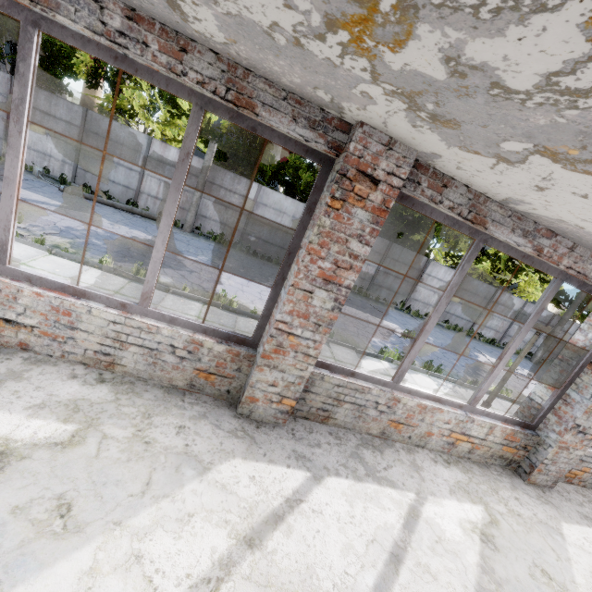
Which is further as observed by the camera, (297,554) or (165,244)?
(165,244)

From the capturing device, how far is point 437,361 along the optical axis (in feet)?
40.9

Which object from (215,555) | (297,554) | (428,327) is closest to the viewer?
(215,555)

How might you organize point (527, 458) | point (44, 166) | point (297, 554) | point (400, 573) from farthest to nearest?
point (44, 166)
point (527, 458)
point (400, 573)
point (297, 554)

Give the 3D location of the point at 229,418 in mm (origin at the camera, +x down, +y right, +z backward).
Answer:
(1357, -732, -3277)

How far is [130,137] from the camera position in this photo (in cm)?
1491

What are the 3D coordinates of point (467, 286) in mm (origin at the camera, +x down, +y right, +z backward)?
(-661, 11675, -20141)

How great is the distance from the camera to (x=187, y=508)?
7.45 ft

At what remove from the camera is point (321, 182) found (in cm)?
291

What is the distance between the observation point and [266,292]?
11781mm

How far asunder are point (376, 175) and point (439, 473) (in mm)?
3779

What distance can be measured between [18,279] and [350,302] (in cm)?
1430

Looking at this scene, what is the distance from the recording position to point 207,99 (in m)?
2.56

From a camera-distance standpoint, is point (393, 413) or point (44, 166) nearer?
point (393, 413)

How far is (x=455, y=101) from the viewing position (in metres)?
1.61

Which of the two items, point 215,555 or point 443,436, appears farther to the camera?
point 443,436

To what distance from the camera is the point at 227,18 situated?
5.83 ft

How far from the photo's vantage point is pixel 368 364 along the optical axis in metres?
9.26

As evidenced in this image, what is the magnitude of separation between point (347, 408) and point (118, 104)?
23.1 metres

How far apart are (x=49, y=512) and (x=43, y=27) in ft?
11.5

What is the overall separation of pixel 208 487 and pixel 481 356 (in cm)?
1802

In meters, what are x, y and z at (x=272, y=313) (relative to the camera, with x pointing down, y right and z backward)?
(0.19, -0.26, -3.30)

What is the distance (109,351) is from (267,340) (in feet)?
5.50
